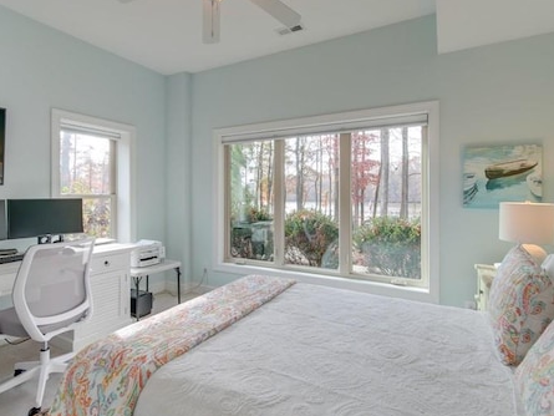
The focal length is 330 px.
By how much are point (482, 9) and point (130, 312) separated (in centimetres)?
379

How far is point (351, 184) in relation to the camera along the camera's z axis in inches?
133

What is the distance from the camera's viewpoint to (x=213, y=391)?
1065mm

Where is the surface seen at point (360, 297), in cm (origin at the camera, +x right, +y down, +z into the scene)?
(52, 55, 208)

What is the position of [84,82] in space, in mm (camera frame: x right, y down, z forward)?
(-1955, -1274, 3224)

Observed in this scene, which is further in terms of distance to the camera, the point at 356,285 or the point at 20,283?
the point at 356,285

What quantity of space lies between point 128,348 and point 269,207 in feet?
8.88

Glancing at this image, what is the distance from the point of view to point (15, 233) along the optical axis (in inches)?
103

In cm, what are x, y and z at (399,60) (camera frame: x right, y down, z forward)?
(110, -134, 293)

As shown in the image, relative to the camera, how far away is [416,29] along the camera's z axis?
2832mm

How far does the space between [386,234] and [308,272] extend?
934mm

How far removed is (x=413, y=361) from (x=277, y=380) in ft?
1.80

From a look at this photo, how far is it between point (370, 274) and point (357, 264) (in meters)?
0.15

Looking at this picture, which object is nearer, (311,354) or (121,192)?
(311,354)

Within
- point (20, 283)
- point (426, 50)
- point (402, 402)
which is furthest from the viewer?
point (426, 50)

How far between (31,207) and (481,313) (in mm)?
3360

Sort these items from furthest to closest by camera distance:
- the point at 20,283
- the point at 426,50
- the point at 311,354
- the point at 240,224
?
the point at 240,224, the point at 426,50, the point at 20,283, the point at 311,354

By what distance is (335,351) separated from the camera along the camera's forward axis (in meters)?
1.37

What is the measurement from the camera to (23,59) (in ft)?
9.00

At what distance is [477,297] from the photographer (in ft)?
8.51

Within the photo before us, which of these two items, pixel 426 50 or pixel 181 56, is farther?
pixel 181 56

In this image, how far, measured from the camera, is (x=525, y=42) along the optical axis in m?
2.50

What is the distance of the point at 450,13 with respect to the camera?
2.15 meters
